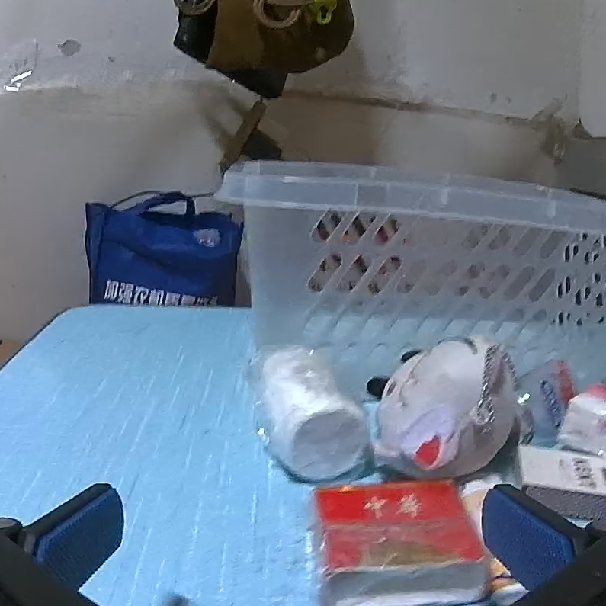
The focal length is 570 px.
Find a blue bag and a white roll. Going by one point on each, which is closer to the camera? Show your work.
Blue bag: at (145, 254), depth ≈ 83.6 cm
White roll: at (310, 426), depth ≈ 23.5 cm
Depths: 23.5 < 83.6
Closer: white roll
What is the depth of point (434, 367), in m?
0.225
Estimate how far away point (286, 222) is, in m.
0.268
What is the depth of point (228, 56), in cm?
71.0
